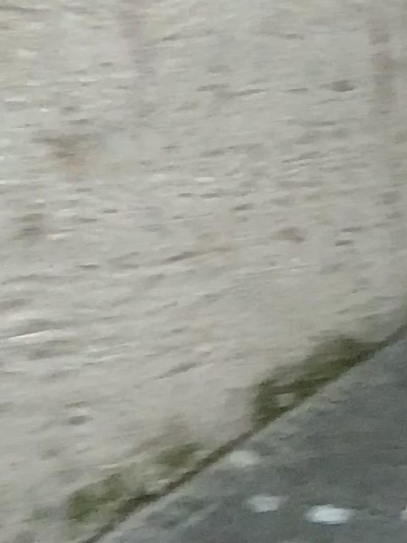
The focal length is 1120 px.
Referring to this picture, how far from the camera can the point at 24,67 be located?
2.79 metres

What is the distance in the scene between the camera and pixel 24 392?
2.78 metres

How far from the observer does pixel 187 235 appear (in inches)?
129

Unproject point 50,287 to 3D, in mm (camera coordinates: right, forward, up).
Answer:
(-383, 2852, -38)

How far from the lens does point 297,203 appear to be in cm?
374

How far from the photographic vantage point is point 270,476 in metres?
3.29

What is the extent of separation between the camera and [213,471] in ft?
11.0

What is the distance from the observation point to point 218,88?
3.42 m

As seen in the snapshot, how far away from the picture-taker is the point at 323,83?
12.8ft

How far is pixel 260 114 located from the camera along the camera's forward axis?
359cm
